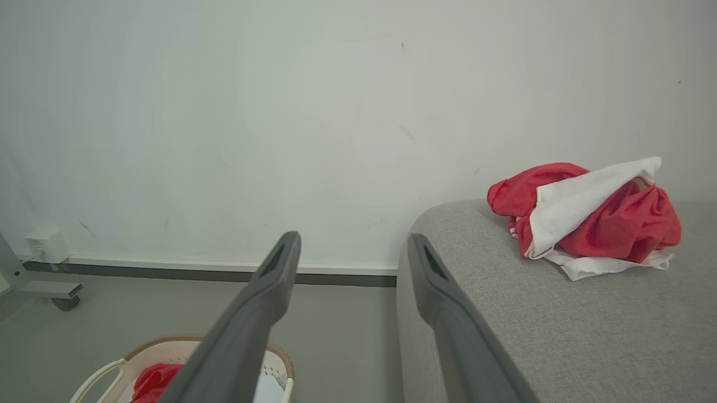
Operator: Determine whether pixel <640, 160> or pixel <115, 48> is closer to the camera.
Robot: Pixel <640, 160>
Operator: Where along the depth axis is the seat seen at <559, 324>, counting from the camera? No need to be exact. Write numbers in words.
Robot: Twenty-four centimetres
Operator: Depth reading at pixel <272, 378>? No need to be exact. Write numbers in words.
Robot: Forty-seven centimetres
Operator: How far away from the viewer does pixel <567, 220> sit? No need to be exact. Write numbers in words.
Robot: Twenty-eight centimetres
Operator: Which of pixel <354, 51> and pixel <635, 326> is the camera farther from?
Robot: Pixel <354, 51>
Operator: Pixel <108, 57> — depth? No need to be exact. Write numbers in words.
Robot: Fifty-five centimetres
Operator: Using depth, how far is pixel <635, 326> from the seat seen at <559, 324>? No need to be exact. Write numbers in words.
Robot: Six centimetres
Operator: Between pixel <354, 51> and pixel <115, 48>, how far is it? No need to be exact. Write numbers in words.
Robot: Fifty centimetres
